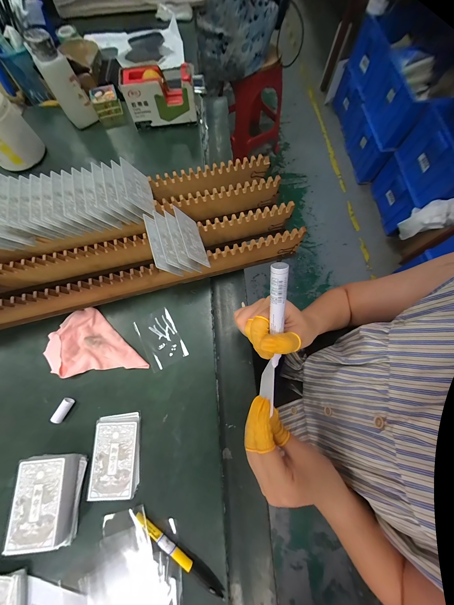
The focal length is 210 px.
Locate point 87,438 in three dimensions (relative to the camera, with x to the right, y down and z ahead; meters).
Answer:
(-0.189, 0.185, 0.284)

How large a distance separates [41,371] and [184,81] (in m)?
0.56

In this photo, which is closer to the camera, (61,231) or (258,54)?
(61,231)

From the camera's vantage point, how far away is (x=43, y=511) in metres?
0.24

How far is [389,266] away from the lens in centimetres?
115.3

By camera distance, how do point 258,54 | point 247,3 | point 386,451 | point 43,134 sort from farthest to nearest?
point 258,54 > point 247,3 > point 43,134 > point 386,451

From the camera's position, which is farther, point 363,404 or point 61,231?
point 61,231

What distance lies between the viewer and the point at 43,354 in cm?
31.1

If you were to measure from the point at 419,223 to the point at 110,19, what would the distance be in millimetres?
1417

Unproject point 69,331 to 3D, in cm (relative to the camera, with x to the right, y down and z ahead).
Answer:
(-23.7, 4.4, 31.4)

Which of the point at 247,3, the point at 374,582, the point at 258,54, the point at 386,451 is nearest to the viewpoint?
the point at 386,451

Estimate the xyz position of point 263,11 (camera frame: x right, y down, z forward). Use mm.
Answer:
(124, -986, 707)

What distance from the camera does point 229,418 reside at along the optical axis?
0.30m

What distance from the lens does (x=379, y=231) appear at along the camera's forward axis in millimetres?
1210

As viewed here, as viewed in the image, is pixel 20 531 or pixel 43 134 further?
pixel 43 134

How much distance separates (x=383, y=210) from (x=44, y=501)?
1676 mm

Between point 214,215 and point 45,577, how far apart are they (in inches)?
21.07

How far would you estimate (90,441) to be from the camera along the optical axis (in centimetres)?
28.3

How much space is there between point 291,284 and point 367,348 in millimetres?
899

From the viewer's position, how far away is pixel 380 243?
119.8 cm

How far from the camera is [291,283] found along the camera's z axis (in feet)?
3.72

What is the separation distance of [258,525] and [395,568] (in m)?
0.15

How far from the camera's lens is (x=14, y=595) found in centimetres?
23.6
